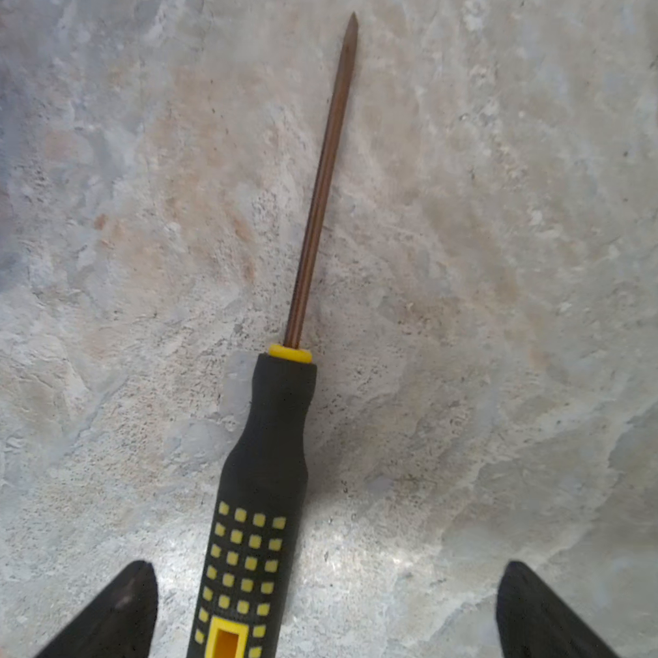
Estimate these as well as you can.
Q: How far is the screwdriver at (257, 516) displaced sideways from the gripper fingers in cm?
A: 2.0 cm left
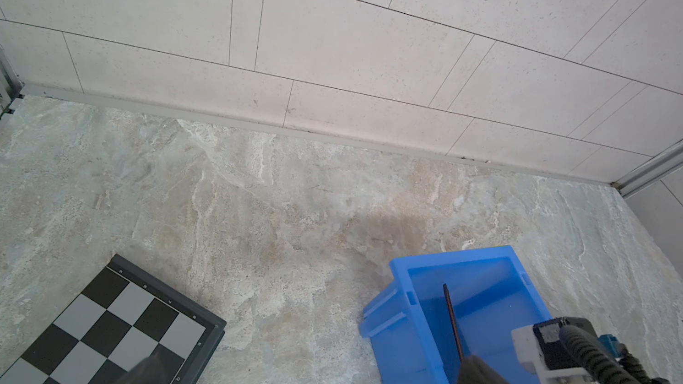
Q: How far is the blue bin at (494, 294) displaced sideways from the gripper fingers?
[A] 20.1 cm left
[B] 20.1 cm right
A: B
